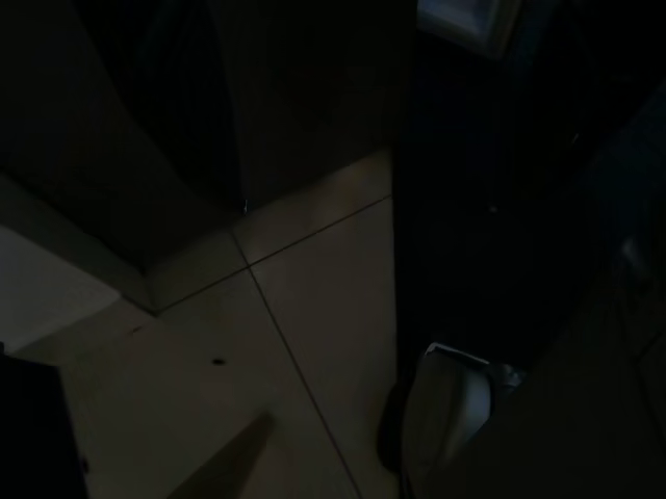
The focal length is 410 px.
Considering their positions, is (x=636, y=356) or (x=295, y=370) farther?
(x=295, y=370)

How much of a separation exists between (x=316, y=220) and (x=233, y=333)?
247mm

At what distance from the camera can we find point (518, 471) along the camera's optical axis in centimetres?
15.2

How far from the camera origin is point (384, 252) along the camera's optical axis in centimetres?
72.1

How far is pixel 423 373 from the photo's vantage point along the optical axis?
1.207ft

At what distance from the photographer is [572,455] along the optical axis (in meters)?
0.118

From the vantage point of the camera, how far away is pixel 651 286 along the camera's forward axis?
0.260 feet

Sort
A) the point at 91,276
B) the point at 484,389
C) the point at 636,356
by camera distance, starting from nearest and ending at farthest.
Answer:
the point at 636,356 → the point at 484,389 → the point at 91,276

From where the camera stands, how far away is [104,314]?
0.613m

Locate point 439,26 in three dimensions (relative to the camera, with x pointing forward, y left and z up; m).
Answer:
(0.828, -0.214, 0.469)

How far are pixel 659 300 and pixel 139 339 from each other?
28.39 inches

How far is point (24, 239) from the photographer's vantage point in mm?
436

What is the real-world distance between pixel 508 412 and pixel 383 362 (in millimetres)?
489

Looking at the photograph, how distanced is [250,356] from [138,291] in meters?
0.214

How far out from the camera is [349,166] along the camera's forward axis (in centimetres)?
79.7

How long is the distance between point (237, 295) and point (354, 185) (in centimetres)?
29.8

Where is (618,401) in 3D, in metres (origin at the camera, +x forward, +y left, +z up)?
(0.089, -0.062, -0.032)

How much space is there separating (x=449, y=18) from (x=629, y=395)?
35.44 inches

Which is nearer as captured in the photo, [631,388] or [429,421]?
[631,388]

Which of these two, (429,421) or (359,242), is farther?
(359,242)

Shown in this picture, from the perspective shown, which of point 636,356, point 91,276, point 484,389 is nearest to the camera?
point 636,356

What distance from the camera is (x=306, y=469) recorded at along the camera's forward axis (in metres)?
0.584

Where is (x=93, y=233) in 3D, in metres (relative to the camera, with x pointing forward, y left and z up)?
(0.588, 0.350, 0.033)
